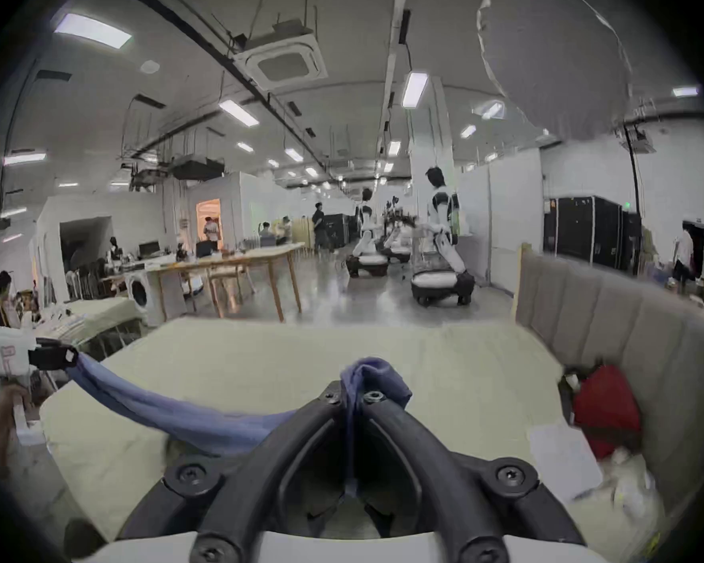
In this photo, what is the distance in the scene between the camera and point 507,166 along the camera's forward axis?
2124 mm

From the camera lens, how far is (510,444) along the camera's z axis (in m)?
0.32

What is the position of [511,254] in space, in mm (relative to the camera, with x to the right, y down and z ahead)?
(1969, -354, 2347)

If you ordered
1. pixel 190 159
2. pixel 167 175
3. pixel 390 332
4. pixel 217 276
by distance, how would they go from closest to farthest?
pixel 390 332
pixel 217 276
pixel 190 159
pixel 167 175

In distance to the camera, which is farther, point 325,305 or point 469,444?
point 325,305

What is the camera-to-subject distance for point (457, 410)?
0.47m

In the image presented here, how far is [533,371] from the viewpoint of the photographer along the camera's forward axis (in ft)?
1.72

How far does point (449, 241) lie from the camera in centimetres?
228.6

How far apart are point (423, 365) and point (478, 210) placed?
312.0 centimetres

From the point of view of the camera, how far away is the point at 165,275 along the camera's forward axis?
2171mm

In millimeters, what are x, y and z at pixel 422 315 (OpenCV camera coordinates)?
(715, 340, 2199)

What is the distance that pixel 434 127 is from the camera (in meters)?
4.74

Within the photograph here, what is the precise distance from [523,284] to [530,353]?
0.34m

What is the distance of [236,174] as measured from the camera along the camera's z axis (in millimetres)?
6029

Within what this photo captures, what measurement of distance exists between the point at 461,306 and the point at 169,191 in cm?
878.3

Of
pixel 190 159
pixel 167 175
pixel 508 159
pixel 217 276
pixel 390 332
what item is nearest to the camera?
pixel 390 332

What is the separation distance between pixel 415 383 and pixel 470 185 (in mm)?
3497

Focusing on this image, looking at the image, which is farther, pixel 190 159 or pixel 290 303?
pixel 190 159

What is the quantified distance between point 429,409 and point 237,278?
3035mm

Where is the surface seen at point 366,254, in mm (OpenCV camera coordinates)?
(258, -462, 3884)

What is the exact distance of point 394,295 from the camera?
290.6 centimetres

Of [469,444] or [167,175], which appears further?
[167,175]

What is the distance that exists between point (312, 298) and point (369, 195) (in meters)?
2.00
